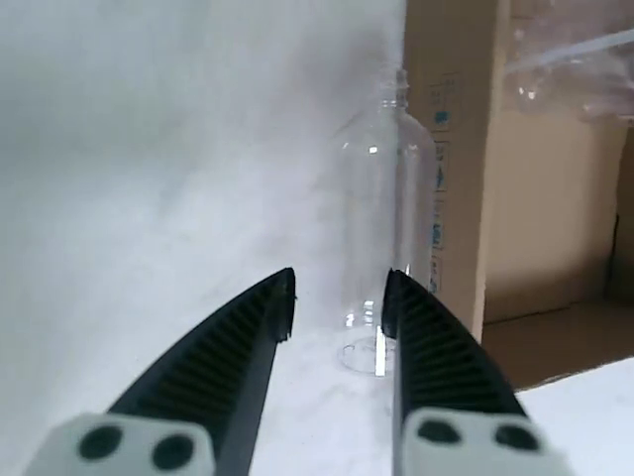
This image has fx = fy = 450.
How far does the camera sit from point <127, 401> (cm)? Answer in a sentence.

The range from the camera to point <127, 401> is 8.5 centimetres.

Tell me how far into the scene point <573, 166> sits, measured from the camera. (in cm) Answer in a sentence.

Point <573, 166> is at a depth of 25.3 centimetres.

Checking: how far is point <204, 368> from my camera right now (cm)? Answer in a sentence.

Point <204, 368> appears at a camera distance of 9.6 centimetres.

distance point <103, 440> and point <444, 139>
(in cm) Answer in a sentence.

Between point <103, 440> and point <444, 139>, the distance is 15.3 centimetres.

